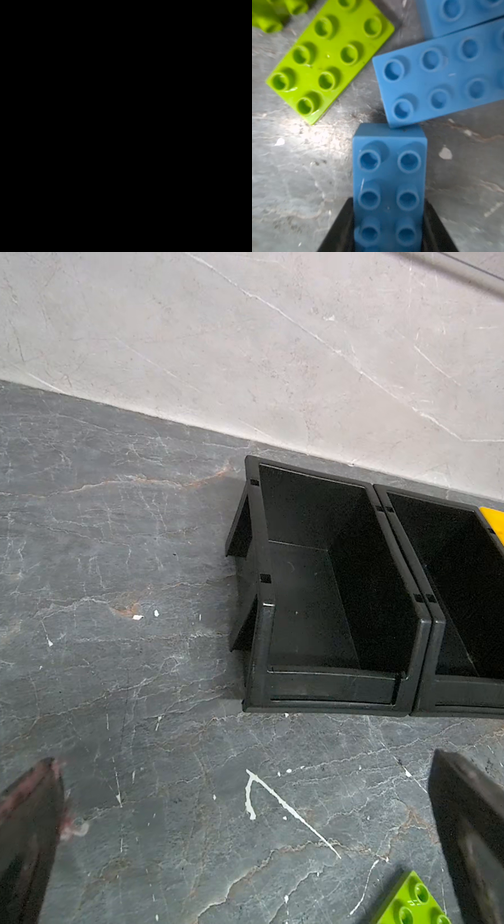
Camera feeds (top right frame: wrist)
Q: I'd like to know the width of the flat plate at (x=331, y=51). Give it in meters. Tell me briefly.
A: Just about 0.031 m.
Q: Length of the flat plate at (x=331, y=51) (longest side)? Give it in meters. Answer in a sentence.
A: I'd put the flat plate at (x=331, y=51) at 0.062 m.
